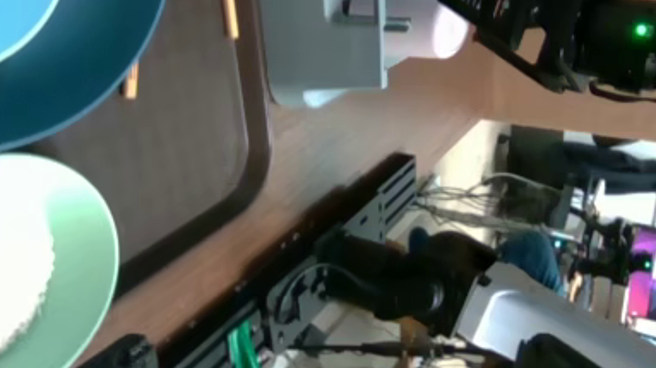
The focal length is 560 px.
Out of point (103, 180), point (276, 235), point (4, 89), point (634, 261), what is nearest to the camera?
point (4, 89)

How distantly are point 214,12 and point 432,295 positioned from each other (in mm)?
265

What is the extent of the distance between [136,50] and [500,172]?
8.498 ft

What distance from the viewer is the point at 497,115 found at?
97.7cm

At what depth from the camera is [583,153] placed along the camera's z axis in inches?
100.13

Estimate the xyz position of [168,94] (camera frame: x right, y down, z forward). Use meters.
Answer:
(-0.102, -0.057, 0.355)

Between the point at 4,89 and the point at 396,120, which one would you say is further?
the point at 396,120

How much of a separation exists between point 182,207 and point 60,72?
146 mm

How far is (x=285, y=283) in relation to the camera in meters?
0.470

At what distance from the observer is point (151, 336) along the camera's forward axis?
388mm

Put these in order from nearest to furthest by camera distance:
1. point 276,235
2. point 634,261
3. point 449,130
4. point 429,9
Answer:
1. point 429,9
2. point 276,235
3. point 449,130
4. point 634,261

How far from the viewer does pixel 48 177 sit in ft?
0.846

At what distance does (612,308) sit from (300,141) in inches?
89.77

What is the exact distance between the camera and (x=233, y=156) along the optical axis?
1.377ft

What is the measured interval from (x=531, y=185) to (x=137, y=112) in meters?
2.450

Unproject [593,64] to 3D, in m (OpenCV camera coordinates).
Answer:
(0.170, -0.077, 0.350)

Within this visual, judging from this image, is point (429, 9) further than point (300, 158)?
No

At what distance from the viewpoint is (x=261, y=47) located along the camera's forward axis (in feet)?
1.354

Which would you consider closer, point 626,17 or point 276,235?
point 626,17

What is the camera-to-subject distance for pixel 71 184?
26.4 centimetres

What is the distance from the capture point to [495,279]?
431 mm

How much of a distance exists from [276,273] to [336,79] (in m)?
0.175

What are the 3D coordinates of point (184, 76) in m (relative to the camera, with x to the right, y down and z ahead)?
(-0.094, -0.071, 0.363)
